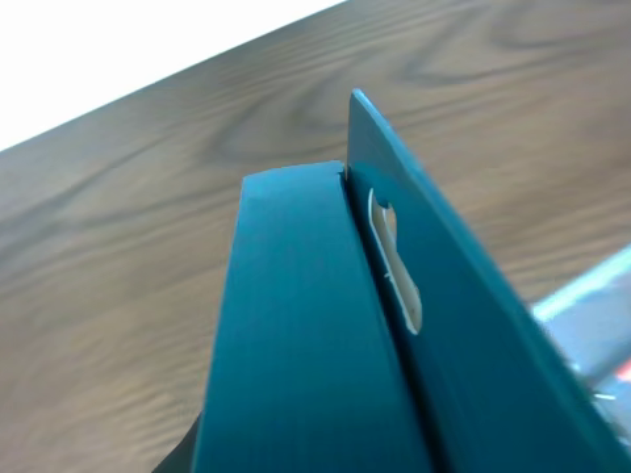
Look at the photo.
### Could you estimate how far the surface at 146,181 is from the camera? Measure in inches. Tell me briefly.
In camera coordinates, the surface at 146,181 has a depth of 17 in.

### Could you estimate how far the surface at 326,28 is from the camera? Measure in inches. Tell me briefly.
In camera coordinates, the surface at 326,28 has a depth of 17 in.

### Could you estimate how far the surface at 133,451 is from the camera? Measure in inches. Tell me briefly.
In camera coordinates, the surface at 133,451 has a depth of 15 in.

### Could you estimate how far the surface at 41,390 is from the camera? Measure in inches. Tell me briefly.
In camera coordinates, the surface at 41,390 has a depth of 16 in.

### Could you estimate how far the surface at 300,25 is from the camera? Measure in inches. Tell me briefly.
In camera coordinates, the surface at 300,25 has a depth of 17 in.

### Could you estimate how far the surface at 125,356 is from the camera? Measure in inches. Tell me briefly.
In camera coordinates, the surface at 125,356 has a depth of 16 in.

